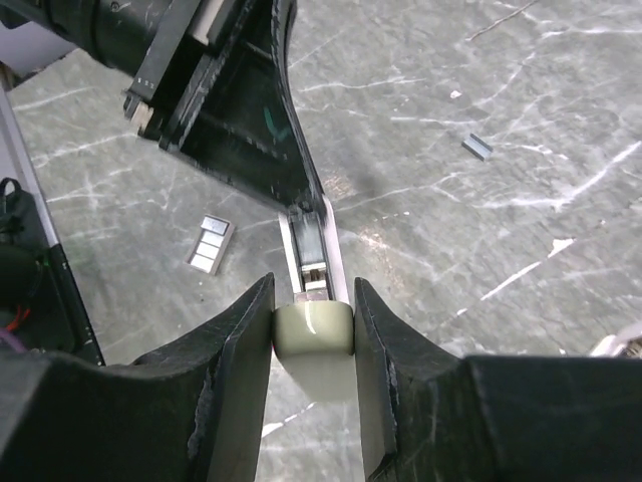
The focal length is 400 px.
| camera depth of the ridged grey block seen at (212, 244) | 0.387 metres |
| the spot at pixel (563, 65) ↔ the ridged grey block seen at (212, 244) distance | 0.390 metres |
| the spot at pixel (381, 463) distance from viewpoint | 0.074 metres |
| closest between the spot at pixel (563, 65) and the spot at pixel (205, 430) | the spot at pixel (205, 430) |
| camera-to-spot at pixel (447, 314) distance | 0.344 metres |
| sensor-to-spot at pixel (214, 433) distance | 0.071 metres |
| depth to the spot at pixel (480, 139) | 0.381 metres |
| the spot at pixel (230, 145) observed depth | 0.196 metres |
